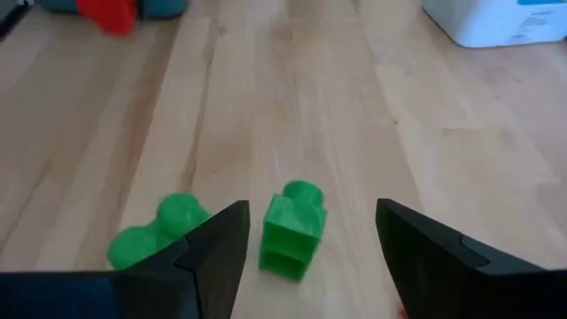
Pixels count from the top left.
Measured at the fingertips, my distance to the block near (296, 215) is 4.8 cm.
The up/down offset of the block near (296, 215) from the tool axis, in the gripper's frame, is 2.6 cm down.
